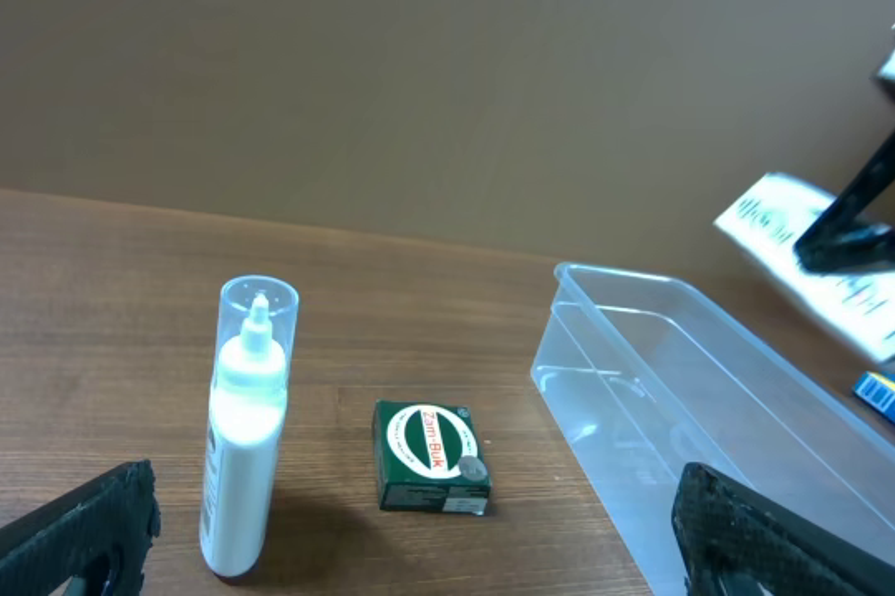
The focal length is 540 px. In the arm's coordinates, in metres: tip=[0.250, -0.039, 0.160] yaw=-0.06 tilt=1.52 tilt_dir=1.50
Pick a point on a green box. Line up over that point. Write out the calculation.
Green box: pixel (435, 479)
Where the gripper would land: below the picture
Offset right in the picture ≈ 0.036 m
Offset up in the picture ≈ 0.147 m
Picture right, in the arm's axes = (cos(yaw), sin(yaw)) = (cos(-0.06), sin(-0.06)) = (0.998, -0.060)
Picture up, in the arm's axes = (-sin(yaw), cos(yaw)) = (0.060, 0.998)
Move = offset right × picture right + offset up × picture up = 0.036 × (0.998, -0.060) + 0.147 × (0.060, 0.998) = (0.045, 0.145) m
New position = tip + move = (0.250, -0.039) + (0.045, 0.145) = (0.295, 0.106) m
Length of the move = √(0.045² + 0.145²) = 0.152 m
Lined up before moving (within 0.02 m)? 0.152 ≥ 0.02, so no
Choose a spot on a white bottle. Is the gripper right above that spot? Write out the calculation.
White bottle: pixel (261, 300)
Where the gripper would land: below the picture
Offset right in the picture ≈ -0.054 m
Offset up in the picture ≈ 0.111 m
Picture right, in the arm's axes = (cos(yaw), sin(yaw)) = (cos(-0.06), sin(-0.06)) = (0.998, -0.060)
Picture up, in the arm's axes = (-sin(yaw), cos(yaw)) = (0.060, 0.998)
Move = offset right × picture right + offset up × picture up = -0.054 × (0.998, -0.060) + 0.111 × (0.060, 0.998) = (-0.047, 0.114) m
New position = tip + move = (0.250, -0.039) + (-0.047, 0.114) = (0.203, 0.075) m
Length of the move = √((-0.047)² + 0.114²) = 0.123 m
Lined up (within 0.02 m)? 0.123 ≥ 0.02, so no
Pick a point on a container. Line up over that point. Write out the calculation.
Container: pixel (637, 388)
Where the gripper would land: below the picture
Offset right in the picture ≈ 0.144 m
Offset up in the picture ≈ 0.178 m
Picture right, in the arm's axes = (cos(yaw), sin(yaw)) = (cos(-0.06), sin(-0.06)) = (0.998, -0.060)
Picture up, in the arm's axes = (-sin(yaw), cos(yaw)) = (0.060, 0.998)
Move = offset right × picture right + offset up × picture up = 0.144 × (0.998, -0.060) + 0.178 × (0.060, 0.998) = (0.154, 0.169) m
New position = tip + move = (0.250, -0.039) + (0.154, 0.169) = (0.404, 0.130) m
Length of the move = √(0.154² + 0.169²) = 0.229 m
Lined up before moving (within 0.02 m)? 0.229 ≥ 0.02, so no
